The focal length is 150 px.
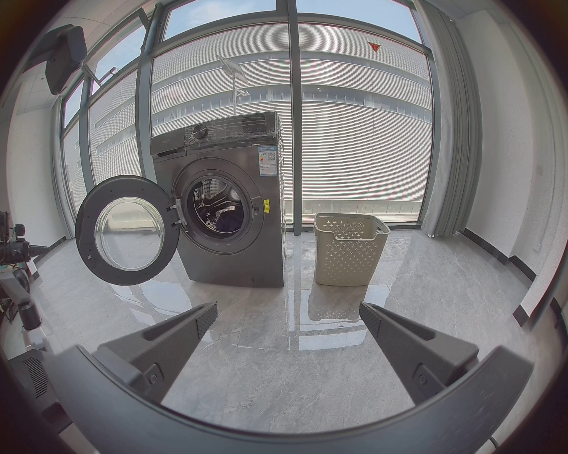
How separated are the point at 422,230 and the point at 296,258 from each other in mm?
1504

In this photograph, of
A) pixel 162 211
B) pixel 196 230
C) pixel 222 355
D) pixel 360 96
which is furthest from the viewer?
pixel 360 96

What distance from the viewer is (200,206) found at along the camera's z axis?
0.699m

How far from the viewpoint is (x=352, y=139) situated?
112.4cm

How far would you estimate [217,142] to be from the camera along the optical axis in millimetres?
503

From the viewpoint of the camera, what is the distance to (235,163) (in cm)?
54.3

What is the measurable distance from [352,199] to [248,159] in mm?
1149

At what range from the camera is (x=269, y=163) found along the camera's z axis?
1.770ft

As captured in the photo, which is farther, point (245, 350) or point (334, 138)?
point (334, 138)

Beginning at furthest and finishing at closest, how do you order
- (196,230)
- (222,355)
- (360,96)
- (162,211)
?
(360,96), (196,230), (162,211), (222,355)

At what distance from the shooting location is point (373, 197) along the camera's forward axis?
4.493ft

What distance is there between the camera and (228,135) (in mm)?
491

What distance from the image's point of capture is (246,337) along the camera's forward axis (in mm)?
556

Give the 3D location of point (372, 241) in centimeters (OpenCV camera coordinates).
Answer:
(41.2, 6.8, 66.3)

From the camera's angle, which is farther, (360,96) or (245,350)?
(360,96)

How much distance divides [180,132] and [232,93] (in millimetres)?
890

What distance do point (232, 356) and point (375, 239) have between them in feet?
2.625

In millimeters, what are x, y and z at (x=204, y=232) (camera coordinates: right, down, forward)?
(-398, 29, 710)

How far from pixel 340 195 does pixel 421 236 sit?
38.62 inches

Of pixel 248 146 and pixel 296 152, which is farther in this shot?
pixel 296 152

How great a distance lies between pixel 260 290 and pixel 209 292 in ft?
0.989

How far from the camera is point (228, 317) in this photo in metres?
0.646

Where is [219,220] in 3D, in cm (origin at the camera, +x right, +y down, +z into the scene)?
(-33.0, -3.3, 74.1)
